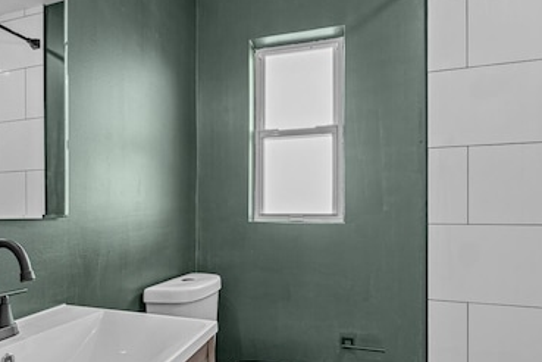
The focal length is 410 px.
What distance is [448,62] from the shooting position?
2.01m

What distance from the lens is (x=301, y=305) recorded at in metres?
2.05

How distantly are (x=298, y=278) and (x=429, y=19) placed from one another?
4.36ft

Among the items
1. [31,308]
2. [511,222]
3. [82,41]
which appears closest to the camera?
[31,308]

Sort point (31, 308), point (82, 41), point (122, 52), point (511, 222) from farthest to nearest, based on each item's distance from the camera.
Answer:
point (511, 222) → point (122, 52) → point (82, 41) → point (31, 308)

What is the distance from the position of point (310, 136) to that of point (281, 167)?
0.22 meters

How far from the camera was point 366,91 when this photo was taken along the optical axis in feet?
6.79

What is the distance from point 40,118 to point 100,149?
0.98 ft

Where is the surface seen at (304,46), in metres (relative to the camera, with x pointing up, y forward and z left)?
(0.69, 2.25, -0.16)

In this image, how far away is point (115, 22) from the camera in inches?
60.3

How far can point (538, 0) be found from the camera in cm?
196

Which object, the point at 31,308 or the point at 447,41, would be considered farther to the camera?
the point at 447,41

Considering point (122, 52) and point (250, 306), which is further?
point (250, 306)

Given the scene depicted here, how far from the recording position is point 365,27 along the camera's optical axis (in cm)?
210

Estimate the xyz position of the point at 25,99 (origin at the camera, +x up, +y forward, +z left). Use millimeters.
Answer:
(224, 1083, 680)

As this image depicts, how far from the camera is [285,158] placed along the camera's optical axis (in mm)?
2248

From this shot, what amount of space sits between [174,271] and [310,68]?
126 centimetres

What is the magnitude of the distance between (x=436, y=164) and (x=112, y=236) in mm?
1440

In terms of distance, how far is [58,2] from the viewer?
121cm

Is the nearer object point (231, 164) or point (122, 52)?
point (122, 52)

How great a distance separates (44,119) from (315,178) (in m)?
1.39

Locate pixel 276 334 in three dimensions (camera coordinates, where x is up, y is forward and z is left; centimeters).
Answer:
(-78, 206, -2)

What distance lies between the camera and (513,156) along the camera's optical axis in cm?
192
